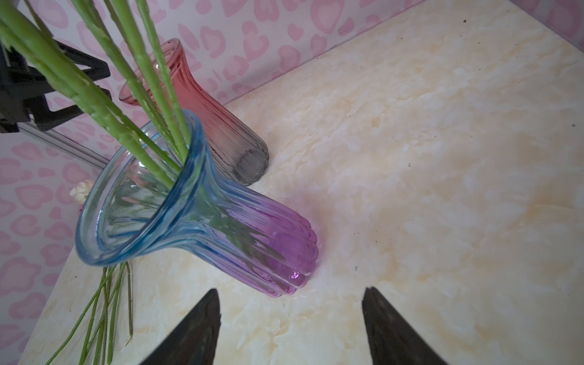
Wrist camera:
Should a hand pushing the vase at (238, 147) toward the gripper rest on its left side, camera's view?
yes

Dragging both straight at the camera, does the vase at (238, 147) reach it before the thin green flower stem at (177, 108)?
no

